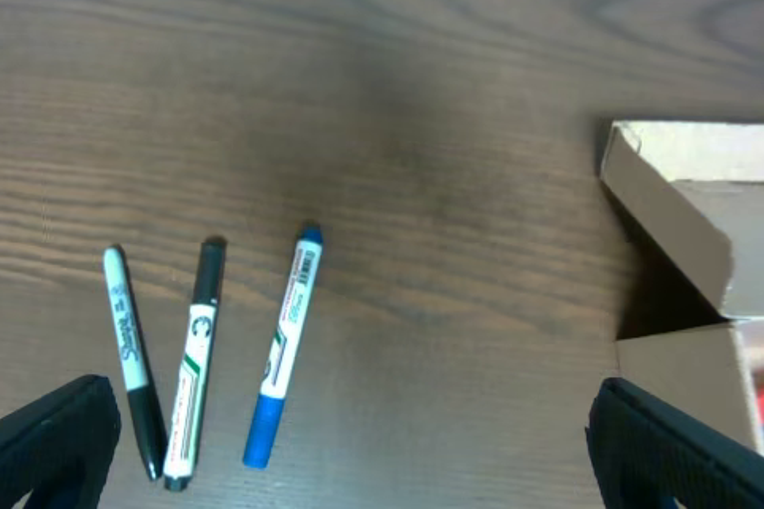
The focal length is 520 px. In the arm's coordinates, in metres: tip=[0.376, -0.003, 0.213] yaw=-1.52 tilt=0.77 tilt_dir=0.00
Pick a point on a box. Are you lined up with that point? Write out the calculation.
Box: pixel (734, 191)
Where the gripper would land if lowered vertically: (325, 397)
Offset right in the picture: about 0.257 m
Offset up in the picture: about 0.127 m
Picture right, in the arm's axes = (cos(yaw), sin(yaw)) = (cos(-1.52), sin(-1.52)) = (0.051, -0.999)
Picture up, in the arm's axes = (-sin(yaw), cos(yaw)) = (0.999, 0.051)
Move = offset right * picture right + offset up * picture up = 0.257 * (0.051, -0.999) + 0.127 * (0.999, 0.051) = (0.140, -0.250) m
Goal = tip + move = (0.376, -0.003) + (0.140, -0.250) = (0.516, -0.253) m
Distance to move = sqrt(0.140^2 + (-0.250)^2) = 0.287 m
Lined up (within 0.02 m)? 0.287 >= 0.02, so no
